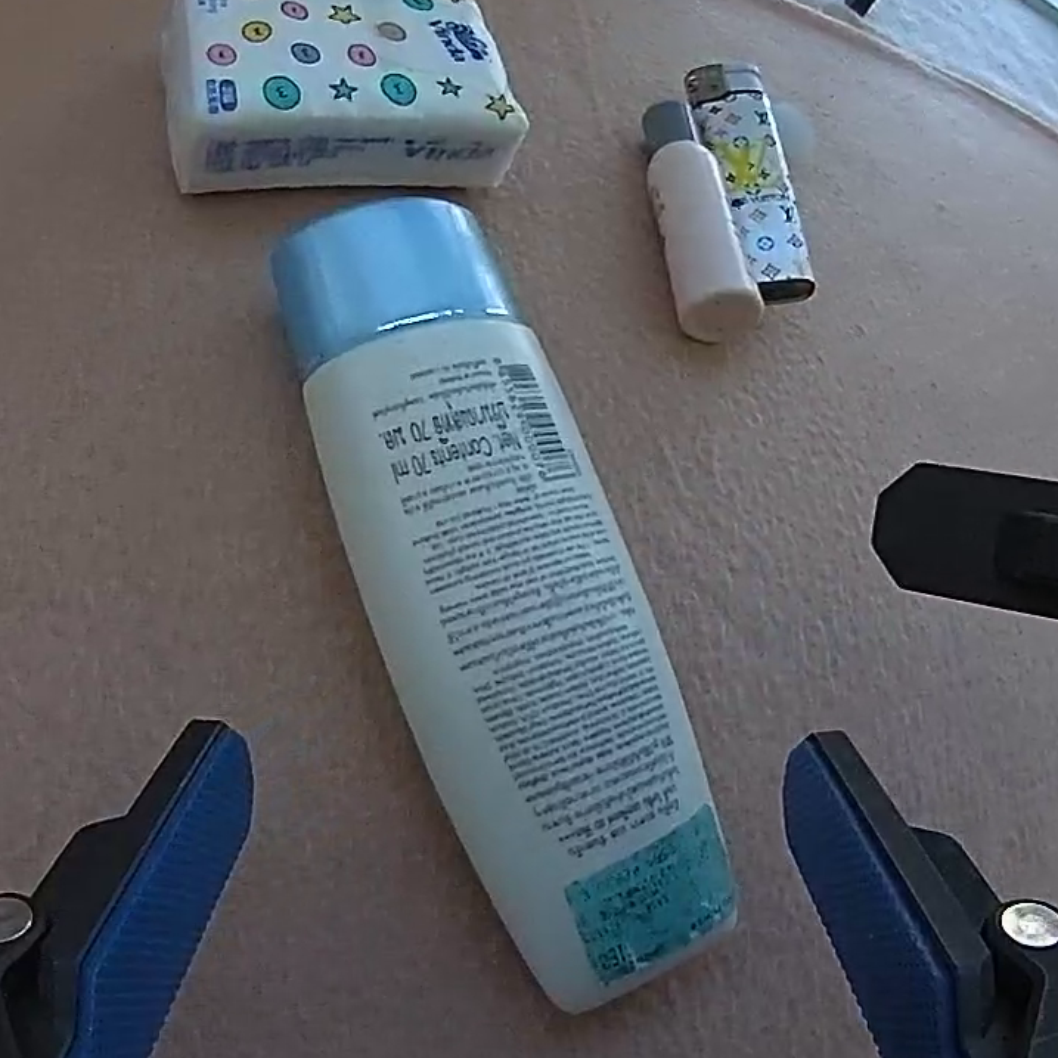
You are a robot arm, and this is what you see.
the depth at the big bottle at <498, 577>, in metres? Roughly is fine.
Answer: approximately 0.14 metres
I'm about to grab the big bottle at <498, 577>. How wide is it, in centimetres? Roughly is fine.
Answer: approximately 4 centimetres
